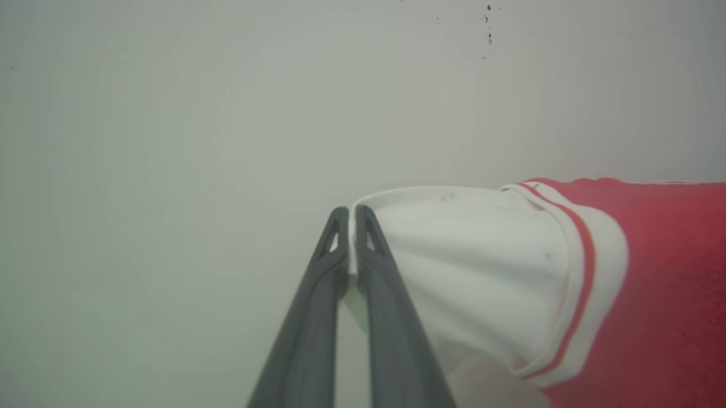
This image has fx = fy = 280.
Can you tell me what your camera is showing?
My dark grey gripper is at a piece of red and white fabric with a striped band, against a plain pale surface.

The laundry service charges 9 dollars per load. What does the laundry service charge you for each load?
It charges 9 dollars per load.

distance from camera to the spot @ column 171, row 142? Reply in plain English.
It's about 0.361m away.

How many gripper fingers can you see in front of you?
I can see two gripper fingers.

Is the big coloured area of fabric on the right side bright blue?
No, it's red.

